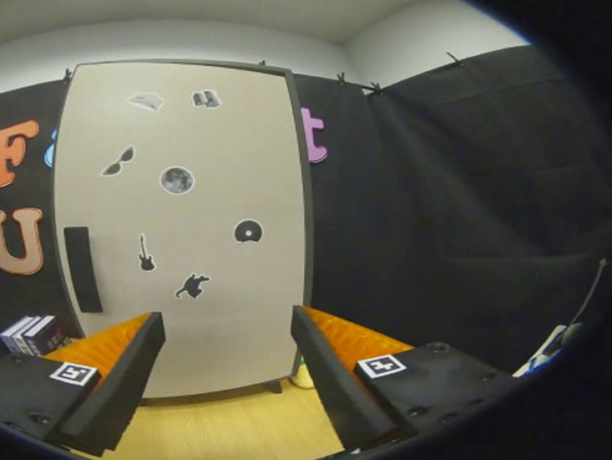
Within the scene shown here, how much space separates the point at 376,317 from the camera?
49.91 inches

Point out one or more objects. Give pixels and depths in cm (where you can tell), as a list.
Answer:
- tall beige sticker-dotted cabinet door (183, 227): 37.5 cm
- wooden desk (225, 429)

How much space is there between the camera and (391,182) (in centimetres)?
126.6

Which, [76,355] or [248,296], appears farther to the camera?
[248,296]

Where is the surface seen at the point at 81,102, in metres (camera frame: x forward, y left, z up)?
(0.276, 0.335, 0.239)

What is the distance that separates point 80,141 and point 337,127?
1090mm

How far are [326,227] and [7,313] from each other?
4.408ft

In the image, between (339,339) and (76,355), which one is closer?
(76,355)

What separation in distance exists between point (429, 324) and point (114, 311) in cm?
123.0

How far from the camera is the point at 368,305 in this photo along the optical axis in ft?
4.173

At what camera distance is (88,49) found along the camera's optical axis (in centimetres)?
80.1

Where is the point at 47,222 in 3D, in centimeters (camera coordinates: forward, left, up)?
(57.9, 80.5, 1.9)

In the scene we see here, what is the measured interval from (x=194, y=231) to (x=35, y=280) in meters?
0.748

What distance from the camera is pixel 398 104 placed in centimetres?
119.0

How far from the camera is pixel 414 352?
9.3 centimetres

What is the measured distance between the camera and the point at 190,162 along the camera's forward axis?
377mm

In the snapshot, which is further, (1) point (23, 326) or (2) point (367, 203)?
(2) point (367, 203)

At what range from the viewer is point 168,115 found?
35.4 centimetres
